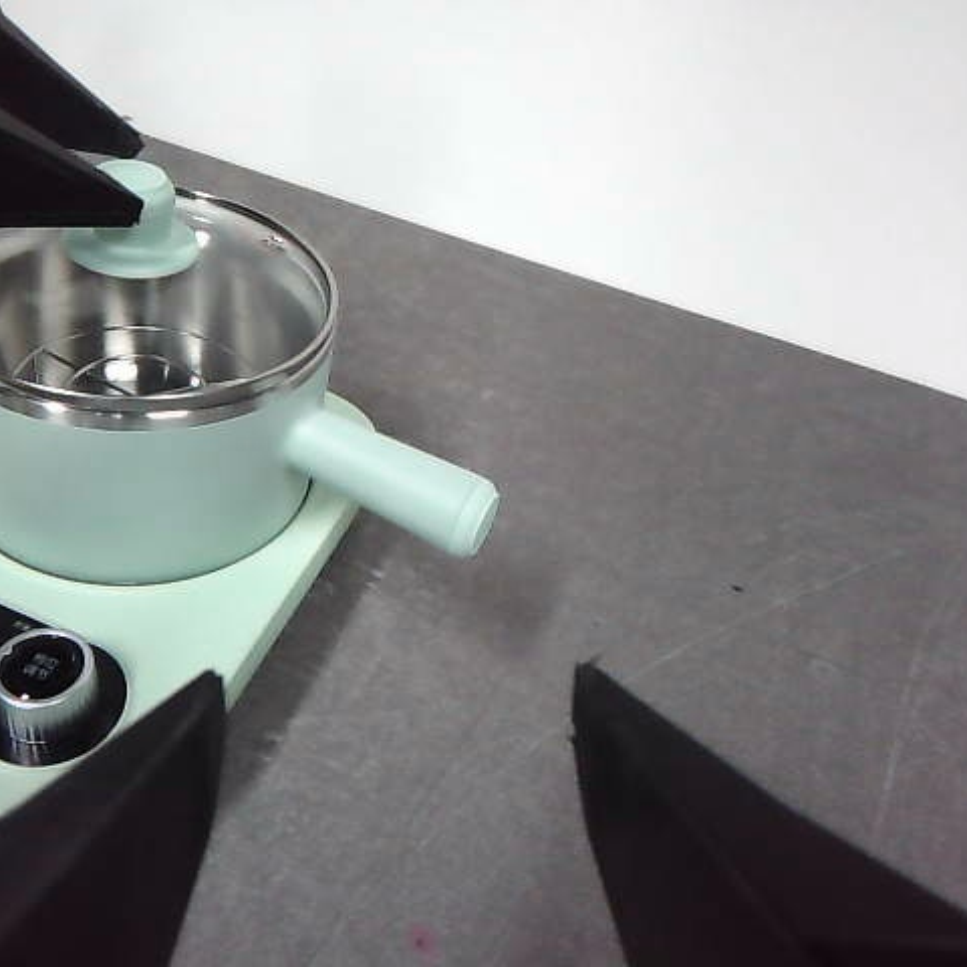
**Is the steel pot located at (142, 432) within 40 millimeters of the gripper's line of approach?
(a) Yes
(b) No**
b

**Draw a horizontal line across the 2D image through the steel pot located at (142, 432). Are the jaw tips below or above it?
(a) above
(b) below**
b

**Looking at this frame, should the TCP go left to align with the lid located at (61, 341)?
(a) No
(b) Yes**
b

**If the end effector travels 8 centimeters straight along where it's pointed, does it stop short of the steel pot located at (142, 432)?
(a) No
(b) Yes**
b

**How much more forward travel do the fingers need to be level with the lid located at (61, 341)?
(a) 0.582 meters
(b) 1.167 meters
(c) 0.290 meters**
c

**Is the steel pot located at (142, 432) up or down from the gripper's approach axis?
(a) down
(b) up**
a

